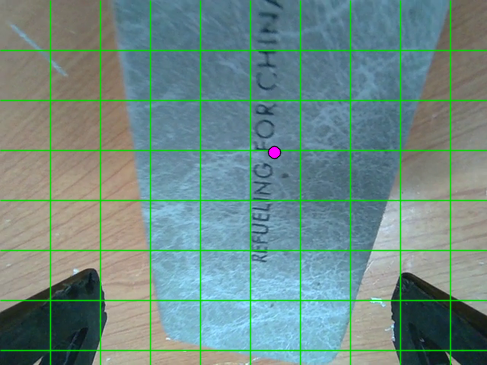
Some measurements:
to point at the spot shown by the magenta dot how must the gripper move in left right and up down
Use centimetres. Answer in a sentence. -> Shift 0.6cm to the right and 4.7cm up.
